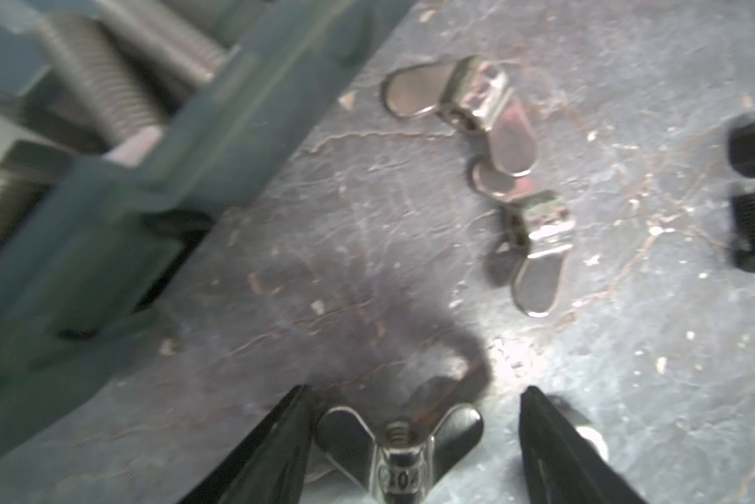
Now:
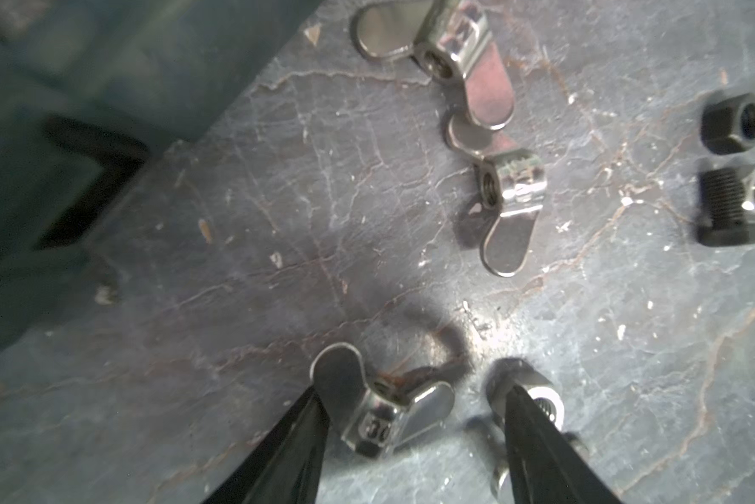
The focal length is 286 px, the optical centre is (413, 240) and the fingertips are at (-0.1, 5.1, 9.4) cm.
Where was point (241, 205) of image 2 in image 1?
[286, 258]
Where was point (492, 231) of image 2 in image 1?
[522, 272]
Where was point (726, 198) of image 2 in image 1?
out of view
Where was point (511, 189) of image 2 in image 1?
[538, 230]
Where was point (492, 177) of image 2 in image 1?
[519, 219]
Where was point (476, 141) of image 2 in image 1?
[501, 185]
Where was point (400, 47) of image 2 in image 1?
[426, 107]
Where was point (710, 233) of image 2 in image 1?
[749, 258]
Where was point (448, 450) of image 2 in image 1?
[488, 493]
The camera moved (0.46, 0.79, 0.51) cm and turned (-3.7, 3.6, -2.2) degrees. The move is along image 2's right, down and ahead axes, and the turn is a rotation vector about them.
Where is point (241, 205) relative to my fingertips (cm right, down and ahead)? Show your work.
Same point in image 1: (286, 258)
Lens distortion: small, but non-square pixels can throw off triangulation
Estimated depth ≈ 8.8 cm
Right of the camera = (x - centre x) · depth / focal length = (241 - 413) · 8.8 / 286 = -5.3 cm
Down from the camera = (y - centre y) · depth / focal length = (205 - 240) · 8.8 / 286 = -1.1 cm
From the fingertips = (right, down, depth) - fingertips = (-5.3, -1.1, 8.8) - (-0.1, 5.1, 9.4) = (-5.2, -6.2, -0.6) cm
Between the fingers? no
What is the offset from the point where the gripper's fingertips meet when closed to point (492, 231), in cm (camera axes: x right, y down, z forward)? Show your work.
Same point in image 1: (522, 272)
Lens distortion: small, but non-square pixels can throw off triangulation
Estimated depth ≈ 9.4 cm
Right of the camera = (x - centre x) · depth / focal length = (492 - 413) · 9.4 / 286 = 2.6 cm
Down from the camera = (y - centre y) · depth / focal length = (231 - 240) · 9.4 / 286 = -0.3 cm
From the fingertips = (right, down, depth) - fingertips = (2.6, -0.3, 9.4) - (-0.1, 5.1, 9.4) = (2.7, -5.4, 0.0) cm
Between the fingers? no
